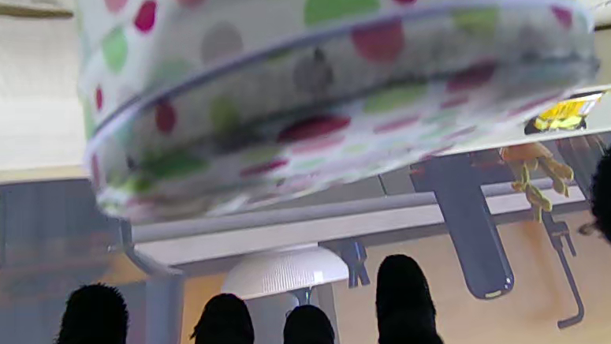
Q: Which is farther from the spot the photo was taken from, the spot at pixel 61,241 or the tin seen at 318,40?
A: spot at pixel 61,241
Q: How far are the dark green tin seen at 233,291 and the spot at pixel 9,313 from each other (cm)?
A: Not in the image.
